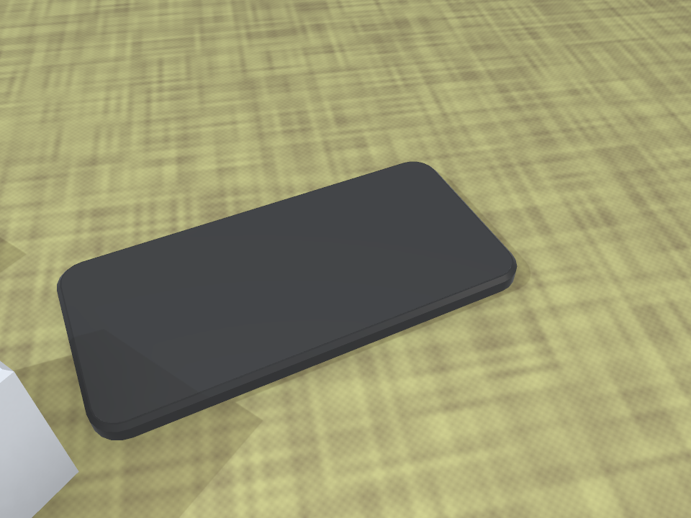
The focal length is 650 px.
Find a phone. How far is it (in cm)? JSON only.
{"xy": [271, 294], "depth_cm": 21.9}
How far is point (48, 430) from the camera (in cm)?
16.5
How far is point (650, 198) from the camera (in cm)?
26.7
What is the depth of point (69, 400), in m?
0.200
